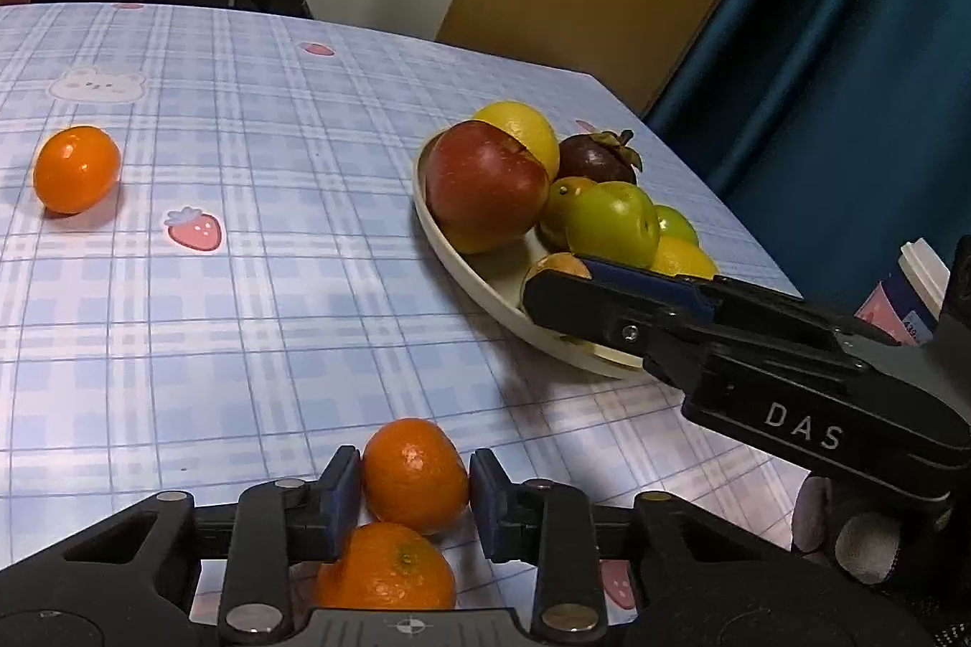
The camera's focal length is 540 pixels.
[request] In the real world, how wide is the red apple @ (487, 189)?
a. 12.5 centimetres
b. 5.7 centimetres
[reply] b
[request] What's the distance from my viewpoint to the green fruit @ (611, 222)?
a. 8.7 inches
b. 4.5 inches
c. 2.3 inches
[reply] a
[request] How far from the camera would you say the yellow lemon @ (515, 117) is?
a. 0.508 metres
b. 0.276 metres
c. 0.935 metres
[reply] b
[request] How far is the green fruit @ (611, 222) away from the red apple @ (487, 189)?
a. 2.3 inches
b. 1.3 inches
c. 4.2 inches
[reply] a
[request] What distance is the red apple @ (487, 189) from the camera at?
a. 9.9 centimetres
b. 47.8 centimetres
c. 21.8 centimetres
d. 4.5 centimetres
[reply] c
